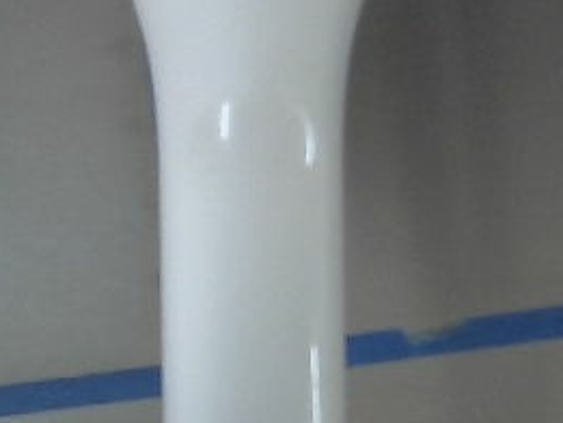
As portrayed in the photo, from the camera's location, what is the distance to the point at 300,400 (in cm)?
12.7

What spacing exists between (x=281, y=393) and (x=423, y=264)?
14.9 centimetres

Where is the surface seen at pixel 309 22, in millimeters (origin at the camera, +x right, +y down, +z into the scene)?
(3, -24, 129)

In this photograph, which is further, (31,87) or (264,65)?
(31,87)

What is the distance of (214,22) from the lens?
12.8 centimetres

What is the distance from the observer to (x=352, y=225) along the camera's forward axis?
0.868ft

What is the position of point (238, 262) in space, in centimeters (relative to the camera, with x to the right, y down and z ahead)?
(-0.5, 0.6, 12.6)

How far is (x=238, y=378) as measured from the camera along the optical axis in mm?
126

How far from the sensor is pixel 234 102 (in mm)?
128

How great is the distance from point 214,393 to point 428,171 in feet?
0.484

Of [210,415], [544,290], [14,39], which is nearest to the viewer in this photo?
[210,415]

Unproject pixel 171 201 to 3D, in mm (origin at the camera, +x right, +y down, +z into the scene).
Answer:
(-14, -1, 131)

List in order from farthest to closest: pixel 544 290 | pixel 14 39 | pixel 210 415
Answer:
pixel 544 290, pixel 14 39, pixel 210 415

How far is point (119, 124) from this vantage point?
0.252m

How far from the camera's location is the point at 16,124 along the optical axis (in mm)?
249

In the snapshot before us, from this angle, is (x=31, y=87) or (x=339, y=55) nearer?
(x=339, y=55)

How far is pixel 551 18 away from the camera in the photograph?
0.254 meters

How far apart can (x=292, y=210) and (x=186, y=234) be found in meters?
0.014

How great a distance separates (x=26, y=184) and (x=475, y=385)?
0.440 ft

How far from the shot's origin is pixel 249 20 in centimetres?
12.7

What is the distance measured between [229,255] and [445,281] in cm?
15.4

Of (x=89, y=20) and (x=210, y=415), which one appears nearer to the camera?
(x=210, y=415)

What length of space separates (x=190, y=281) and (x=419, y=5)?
0.467ft
